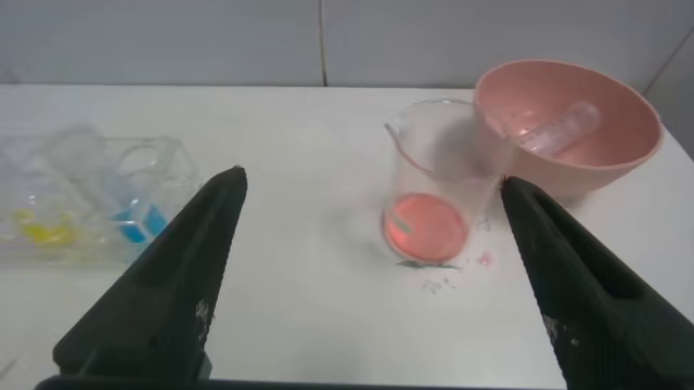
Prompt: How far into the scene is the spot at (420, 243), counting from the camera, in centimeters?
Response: approx. 27.5 cm

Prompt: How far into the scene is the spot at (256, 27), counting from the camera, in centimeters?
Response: approx. 38.9 cm

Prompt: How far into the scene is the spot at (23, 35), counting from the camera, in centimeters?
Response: approx. 40.1 cm

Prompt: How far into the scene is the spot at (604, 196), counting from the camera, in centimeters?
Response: approx. 33.2 cm

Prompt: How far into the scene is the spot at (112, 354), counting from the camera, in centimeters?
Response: approx. 6.2 cm

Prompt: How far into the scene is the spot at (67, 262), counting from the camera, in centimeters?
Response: approx. 28.8 cm

